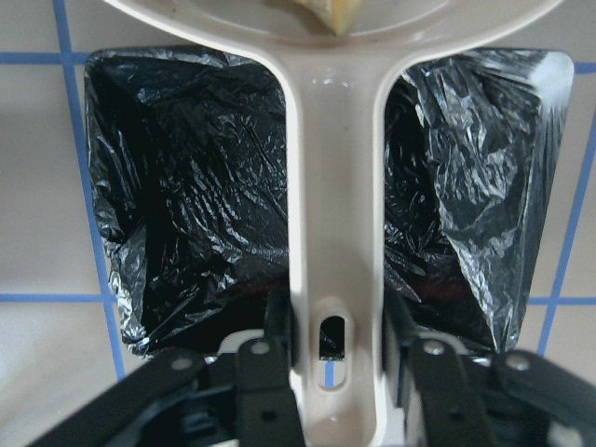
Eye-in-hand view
Q1. i need the depth for pixel (230,318)
Measure in inches. Just the number.
A1. 16.8

Q2. i need the depth for pixel (381,84)
Measure in inches. Just the number.
A2. 5.3

Q3. i need the depth for pixel (219,177)
Measure in inches. Just the number.
A3. 15.5

